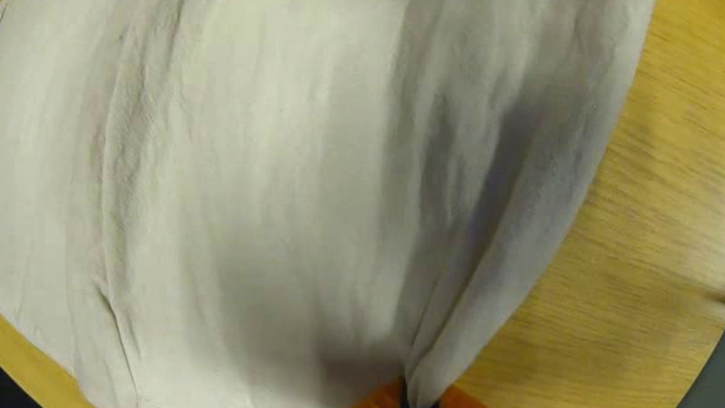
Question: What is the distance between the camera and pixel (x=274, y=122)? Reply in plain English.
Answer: Estimated at 5 inches.

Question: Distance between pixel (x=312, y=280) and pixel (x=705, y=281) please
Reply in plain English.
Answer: They're about 6 inches apart.

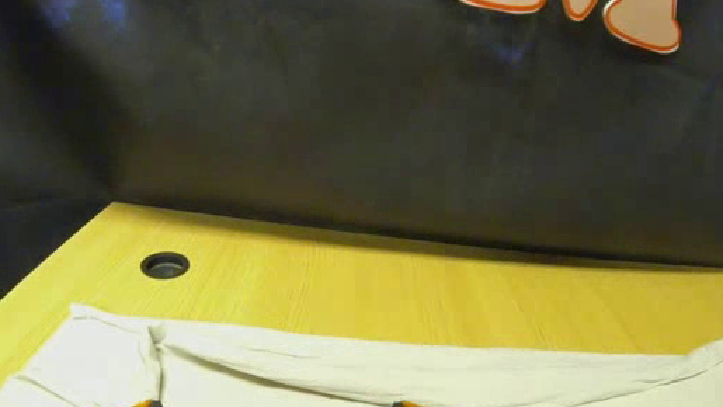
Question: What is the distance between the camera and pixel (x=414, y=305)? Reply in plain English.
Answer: Estimated at 17 inches.

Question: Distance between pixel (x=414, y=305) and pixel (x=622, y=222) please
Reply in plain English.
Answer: They're about 12 inches apart.

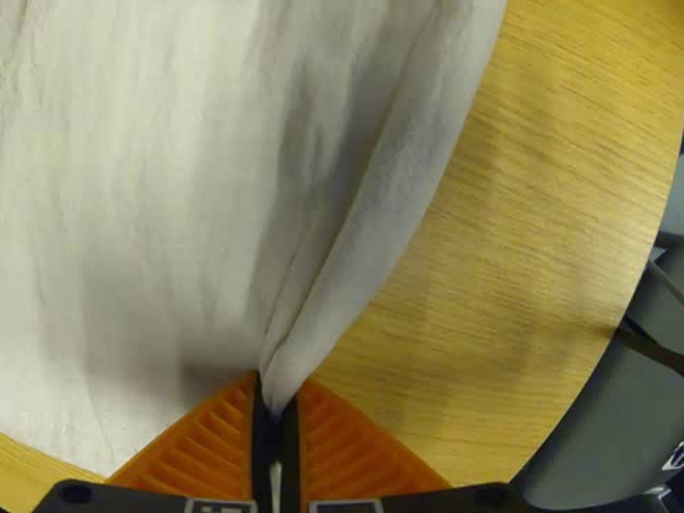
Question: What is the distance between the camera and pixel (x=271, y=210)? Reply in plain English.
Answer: Estimated at 5 inches.

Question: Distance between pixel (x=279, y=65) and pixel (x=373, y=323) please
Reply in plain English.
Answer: They're about 4 inches apart.

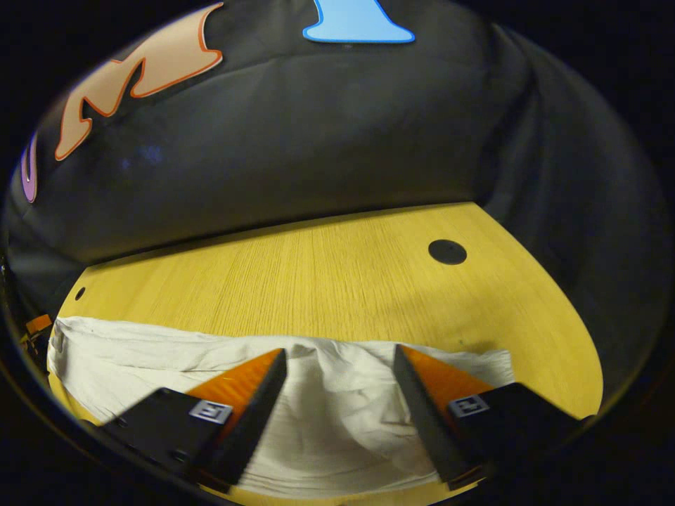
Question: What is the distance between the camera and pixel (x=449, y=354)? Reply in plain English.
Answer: Estimated at 6 inches.

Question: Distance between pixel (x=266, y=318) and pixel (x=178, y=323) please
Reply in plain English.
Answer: They're about 5 inches apart.

